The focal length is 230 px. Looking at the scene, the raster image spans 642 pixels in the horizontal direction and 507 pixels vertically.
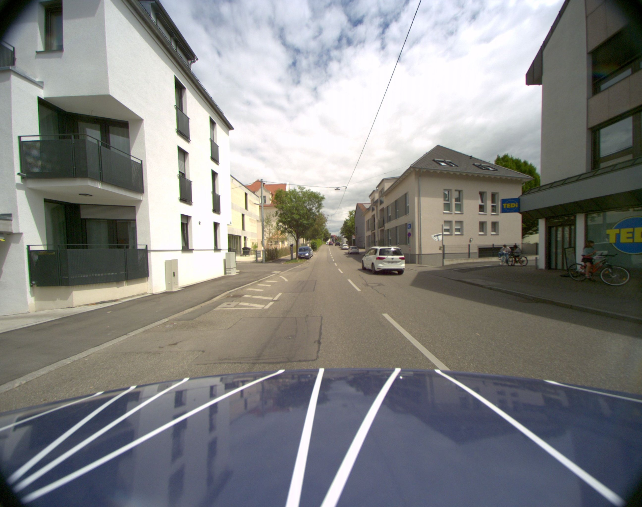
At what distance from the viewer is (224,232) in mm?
13905

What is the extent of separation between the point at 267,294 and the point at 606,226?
1338 cm

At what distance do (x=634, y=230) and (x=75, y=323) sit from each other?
17043 mm

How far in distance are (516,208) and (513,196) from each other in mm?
15739

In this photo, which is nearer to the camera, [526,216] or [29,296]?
[29,296]

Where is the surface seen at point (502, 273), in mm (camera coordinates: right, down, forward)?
(9464, 906, 11817)

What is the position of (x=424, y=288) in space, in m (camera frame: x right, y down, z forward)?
(4.17, 1.34, 9.23)

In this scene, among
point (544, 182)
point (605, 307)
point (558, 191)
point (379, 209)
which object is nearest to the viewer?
point (605, 307)

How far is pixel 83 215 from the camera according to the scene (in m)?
7.51

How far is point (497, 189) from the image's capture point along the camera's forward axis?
22.2 meters

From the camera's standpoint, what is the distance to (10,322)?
5942 millimetres

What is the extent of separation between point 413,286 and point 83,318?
423 inches

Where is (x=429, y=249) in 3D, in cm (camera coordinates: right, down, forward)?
(953, -60, 2008)

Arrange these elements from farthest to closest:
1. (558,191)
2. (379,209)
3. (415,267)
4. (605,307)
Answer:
(379,209), (415,267), (558,191), (605,307)

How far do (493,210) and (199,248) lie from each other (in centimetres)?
2641

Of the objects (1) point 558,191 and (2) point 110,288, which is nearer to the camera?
(2) point 110,288

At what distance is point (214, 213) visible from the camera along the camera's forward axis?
1308 cm

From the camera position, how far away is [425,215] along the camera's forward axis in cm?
1984

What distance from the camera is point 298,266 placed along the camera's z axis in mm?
20664

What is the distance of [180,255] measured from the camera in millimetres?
9794

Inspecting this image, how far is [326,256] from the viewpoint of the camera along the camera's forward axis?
36.3 m

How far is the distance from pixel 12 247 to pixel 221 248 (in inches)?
305
